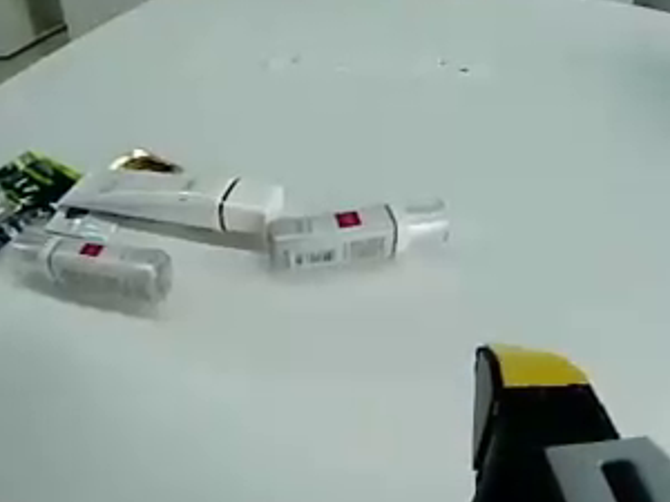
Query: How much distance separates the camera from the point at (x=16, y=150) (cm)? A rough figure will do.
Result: Roughly 43cm.
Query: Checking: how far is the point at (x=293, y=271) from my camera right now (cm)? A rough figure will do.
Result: Estimated at 31cm.
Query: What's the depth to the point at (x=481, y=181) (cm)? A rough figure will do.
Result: Looks like 38cm.
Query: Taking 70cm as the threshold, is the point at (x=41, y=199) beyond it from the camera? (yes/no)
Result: no
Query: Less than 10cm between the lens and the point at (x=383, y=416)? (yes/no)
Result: no
